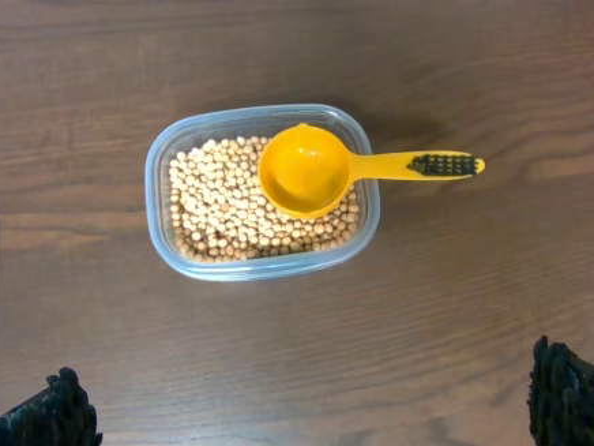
The left-right offset of the container near column 249, row 122 with respect to the end effector is 34 millimeters left.
The left/right gap between the gripper fingers and the bright yellow scoop near column 309, row 169 measures 9 millimeters right.
The approach depth from the fingertips to the bright yellow scoop near column 309, row 169 is about 242 millimeters.
